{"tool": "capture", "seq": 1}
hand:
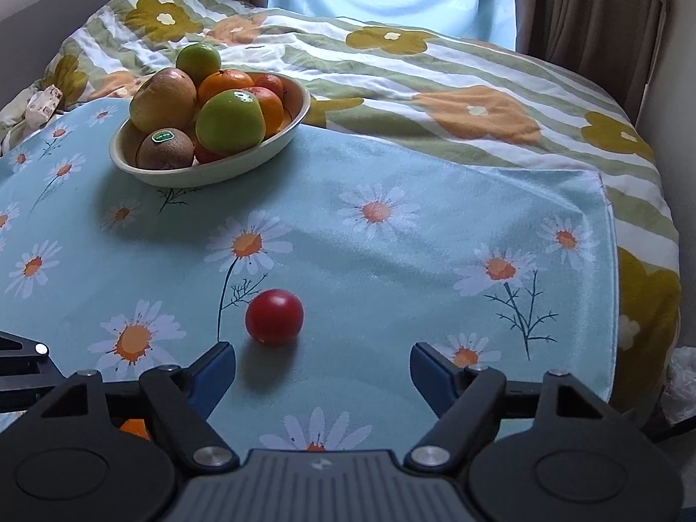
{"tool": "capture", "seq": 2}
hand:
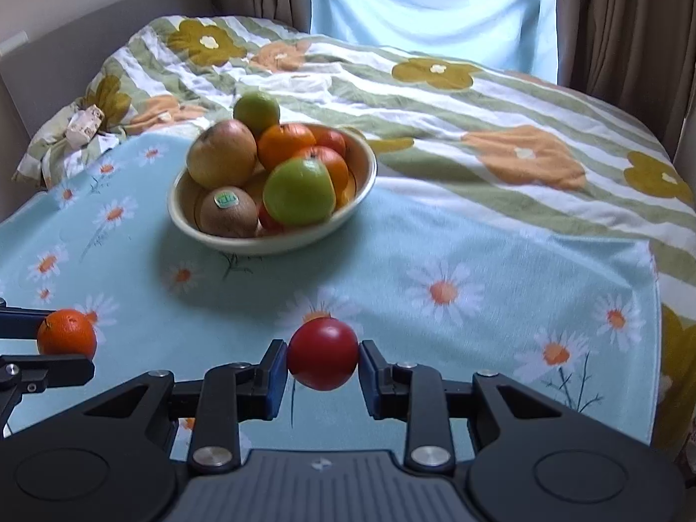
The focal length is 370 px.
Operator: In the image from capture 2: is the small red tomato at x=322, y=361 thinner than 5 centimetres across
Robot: yep
